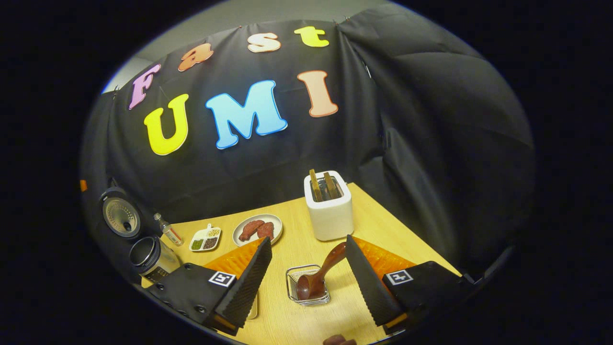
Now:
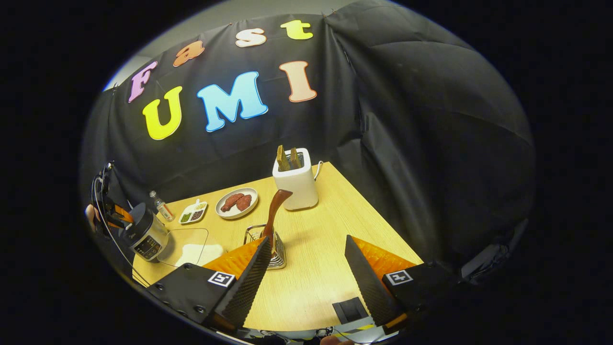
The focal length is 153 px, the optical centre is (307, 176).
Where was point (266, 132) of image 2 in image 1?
[285, 150]
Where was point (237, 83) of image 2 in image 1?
[251, 93]
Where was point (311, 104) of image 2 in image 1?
[332, 119]
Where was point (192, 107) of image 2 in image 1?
[200, 119]
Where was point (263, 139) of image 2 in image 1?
[281, 159]
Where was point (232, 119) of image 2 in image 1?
[247, 135]
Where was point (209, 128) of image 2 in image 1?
[220, 145]
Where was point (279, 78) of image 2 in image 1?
[297, 89]
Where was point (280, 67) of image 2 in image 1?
[298, 76]
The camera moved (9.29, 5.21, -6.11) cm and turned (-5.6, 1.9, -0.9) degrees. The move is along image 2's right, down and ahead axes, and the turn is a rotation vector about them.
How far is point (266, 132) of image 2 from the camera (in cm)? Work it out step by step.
Same point in image 1: (285, 150)
Lens distortion: too large to triangulate
Depth ≈ 78.8 cm
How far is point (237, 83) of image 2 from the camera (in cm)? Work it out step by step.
Same point in image 1: (251, 93)
Lens distortion: too large to triangulate
Depth ≈ 61.9 cm
